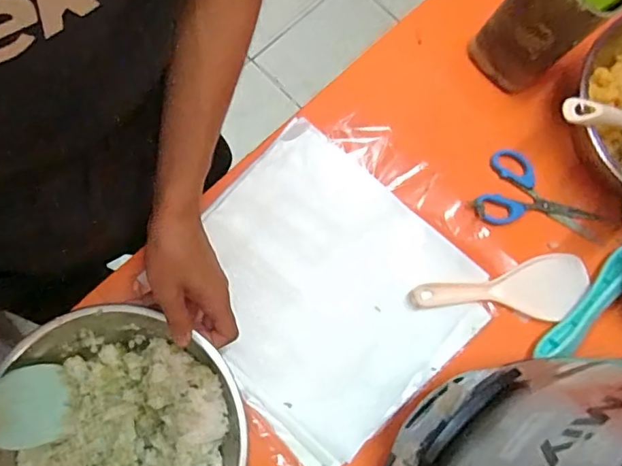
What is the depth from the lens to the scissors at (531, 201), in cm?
57.3
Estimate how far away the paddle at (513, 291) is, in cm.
54.1
